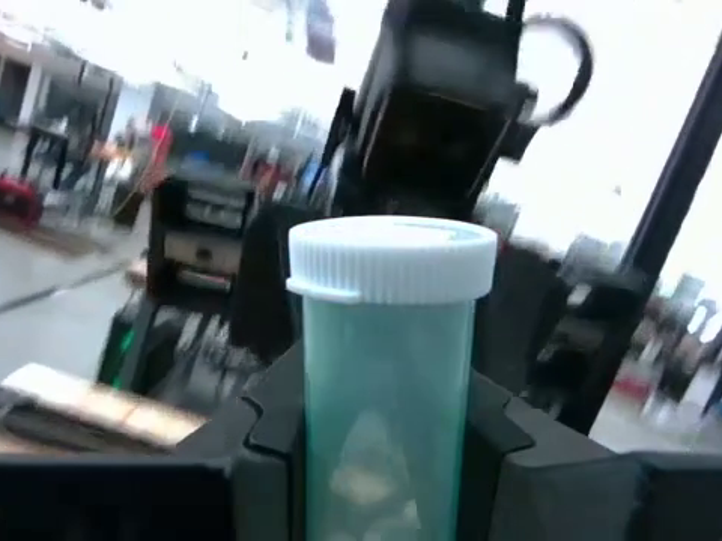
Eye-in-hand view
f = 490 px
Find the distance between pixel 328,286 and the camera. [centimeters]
6.8 centimeters
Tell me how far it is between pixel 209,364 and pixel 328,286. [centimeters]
290.6 centimeters
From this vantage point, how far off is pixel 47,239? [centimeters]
437.9 centimeters
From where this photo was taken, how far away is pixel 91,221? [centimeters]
499.7 centimeters
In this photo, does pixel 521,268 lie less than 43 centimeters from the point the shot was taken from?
yes
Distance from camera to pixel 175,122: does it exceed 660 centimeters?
no
